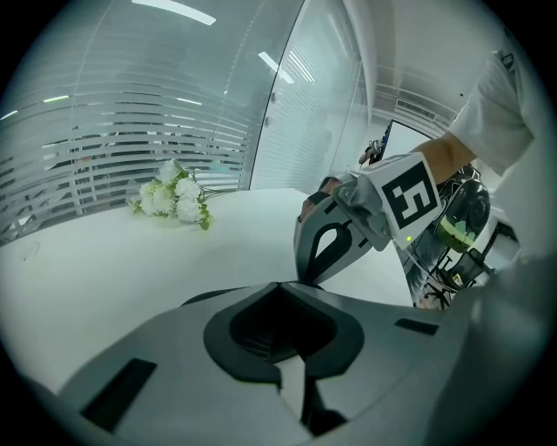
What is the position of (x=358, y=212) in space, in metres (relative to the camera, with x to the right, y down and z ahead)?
(0.078, -0.009, 0.119)

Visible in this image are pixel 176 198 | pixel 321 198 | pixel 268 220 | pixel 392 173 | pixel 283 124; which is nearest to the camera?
pixel 392 173

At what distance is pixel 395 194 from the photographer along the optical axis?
92mm

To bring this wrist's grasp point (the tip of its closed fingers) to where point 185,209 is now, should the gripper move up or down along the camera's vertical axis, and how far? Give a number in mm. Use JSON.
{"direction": "up", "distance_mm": 73}

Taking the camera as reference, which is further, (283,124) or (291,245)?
(283,124)

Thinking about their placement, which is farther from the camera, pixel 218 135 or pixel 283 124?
pixel 283 124

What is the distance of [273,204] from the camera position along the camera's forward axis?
0.444 m

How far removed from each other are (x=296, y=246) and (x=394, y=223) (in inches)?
4.14

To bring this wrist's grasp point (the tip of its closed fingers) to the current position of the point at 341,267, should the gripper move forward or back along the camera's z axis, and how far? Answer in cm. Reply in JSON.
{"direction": "forward", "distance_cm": 3.4}

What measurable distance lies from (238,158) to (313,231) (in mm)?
404

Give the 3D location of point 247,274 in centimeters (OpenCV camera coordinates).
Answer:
(-4.6, 7.7, 17.9)

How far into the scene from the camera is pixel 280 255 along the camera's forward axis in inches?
9.17

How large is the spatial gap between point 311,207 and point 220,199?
0.305m

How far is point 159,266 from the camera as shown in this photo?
0.448ft

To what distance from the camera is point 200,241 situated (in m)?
0.201

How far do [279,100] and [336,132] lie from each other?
2.895 feet

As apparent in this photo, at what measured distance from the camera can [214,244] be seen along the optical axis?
208 mm

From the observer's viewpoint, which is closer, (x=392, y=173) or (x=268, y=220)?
(x=392, y=173)

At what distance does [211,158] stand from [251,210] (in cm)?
19.8

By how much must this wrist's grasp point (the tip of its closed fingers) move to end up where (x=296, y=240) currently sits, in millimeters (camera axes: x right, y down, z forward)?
(11, -31, 39)

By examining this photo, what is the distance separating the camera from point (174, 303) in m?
0.109

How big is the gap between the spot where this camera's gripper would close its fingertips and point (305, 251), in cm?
4.6

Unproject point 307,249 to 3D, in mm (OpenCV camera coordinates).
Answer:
(31, 32, 145)

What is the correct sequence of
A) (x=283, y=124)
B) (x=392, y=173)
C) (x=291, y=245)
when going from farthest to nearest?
(x=283, y=124) > (x=291, y=245) > (x=392, y=173)

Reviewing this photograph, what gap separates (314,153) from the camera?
0.863 metres

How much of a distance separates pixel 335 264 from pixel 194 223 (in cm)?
24.6

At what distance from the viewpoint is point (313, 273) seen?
0.494 feet
